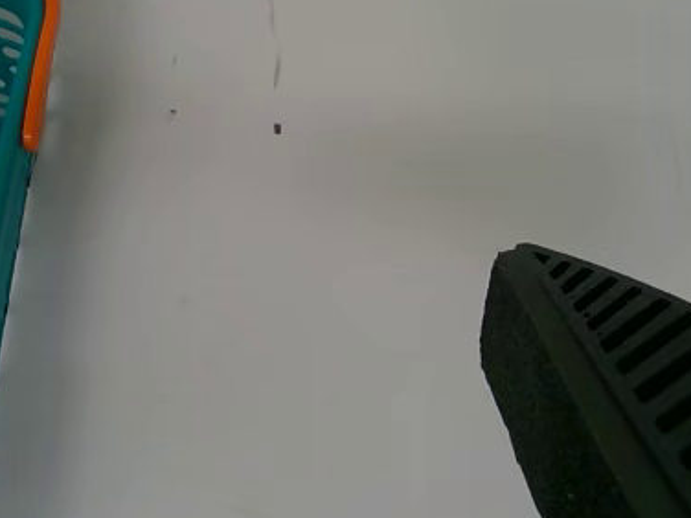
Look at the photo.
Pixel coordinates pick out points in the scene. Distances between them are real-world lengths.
distance from the spot at (45, 138) to the spot at (396, 48): 205 mm
camera depth of the spot at (340, 443): 351 mm
farther of the spot at (396, 48) and the spot at (43, 232): The spot at (396, 48)
camera depth of the spot at (45, 138): 367 mm
camera depth of the spot at (48, 123): 369 mm
